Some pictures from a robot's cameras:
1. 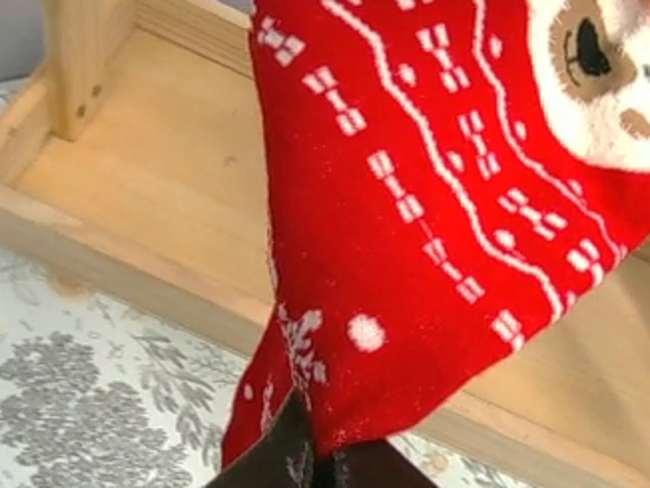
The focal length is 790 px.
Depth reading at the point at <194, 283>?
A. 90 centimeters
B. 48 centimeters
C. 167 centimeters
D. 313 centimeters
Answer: B. 48 centimeters
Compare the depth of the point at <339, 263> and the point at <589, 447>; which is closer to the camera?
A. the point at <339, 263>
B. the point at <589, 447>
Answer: A. the point at <339, 263>
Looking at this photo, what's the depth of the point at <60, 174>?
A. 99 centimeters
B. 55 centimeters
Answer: B. 55 centimeters
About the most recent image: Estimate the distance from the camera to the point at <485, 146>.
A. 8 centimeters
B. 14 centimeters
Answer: B. 14 centimeters
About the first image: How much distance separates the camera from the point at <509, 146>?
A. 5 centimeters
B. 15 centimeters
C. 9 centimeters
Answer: B. 15 centimeters
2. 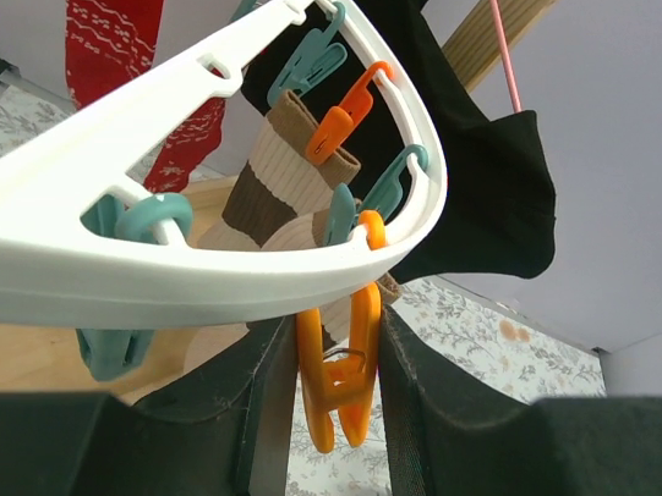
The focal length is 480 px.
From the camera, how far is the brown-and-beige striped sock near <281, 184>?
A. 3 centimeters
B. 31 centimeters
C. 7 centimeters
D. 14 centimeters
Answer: B. 31 centimeters
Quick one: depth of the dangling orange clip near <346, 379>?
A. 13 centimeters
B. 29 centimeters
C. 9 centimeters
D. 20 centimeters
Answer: A. 13 centimeters
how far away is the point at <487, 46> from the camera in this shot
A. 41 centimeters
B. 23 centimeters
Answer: A. 41 centimeters
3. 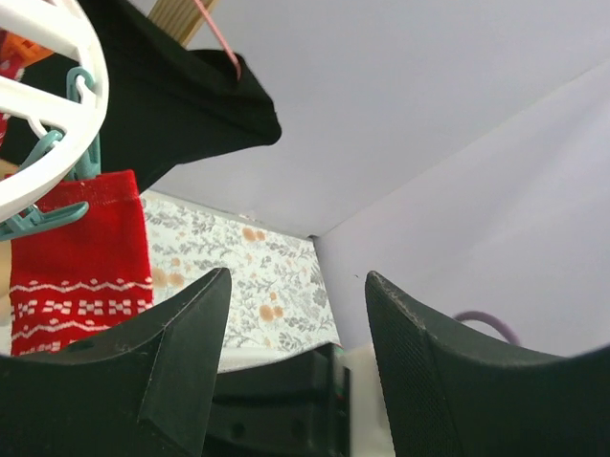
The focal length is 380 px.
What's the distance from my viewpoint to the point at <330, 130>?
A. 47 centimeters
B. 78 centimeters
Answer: B. 78 centimeters
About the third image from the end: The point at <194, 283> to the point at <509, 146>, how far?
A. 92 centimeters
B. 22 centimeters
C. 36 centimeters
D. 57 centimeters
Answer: C. 36 centimeters
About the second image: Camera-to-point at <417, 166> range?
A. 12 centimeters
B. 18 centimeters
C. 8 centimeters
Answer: B. 18 centimeters
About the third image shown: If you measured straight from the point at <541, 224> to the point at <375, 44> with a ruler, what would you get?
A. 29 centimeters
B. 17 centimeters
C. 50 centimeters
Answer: C. 50 centimeters
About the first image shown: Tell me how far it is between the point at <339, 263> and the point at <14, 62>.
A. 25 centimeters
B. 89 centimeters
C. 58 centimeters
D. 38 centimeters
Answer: C. 58 centimeters
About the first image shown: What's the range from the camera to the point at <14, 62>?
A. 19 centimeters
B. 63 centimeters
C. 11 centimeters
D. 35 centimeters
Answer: B. 63 centimeters
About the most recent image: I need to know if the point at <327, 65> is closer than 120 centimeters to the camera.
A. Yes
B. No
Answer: A. Yes
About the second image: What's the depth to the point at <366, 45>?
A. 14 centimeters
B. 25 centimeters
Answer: B. 25 centimeters
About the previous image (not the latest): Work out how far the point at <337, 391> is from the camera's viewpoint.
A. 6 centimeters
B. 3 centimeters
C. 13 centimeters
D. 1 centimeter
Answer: C. 13 centimeters
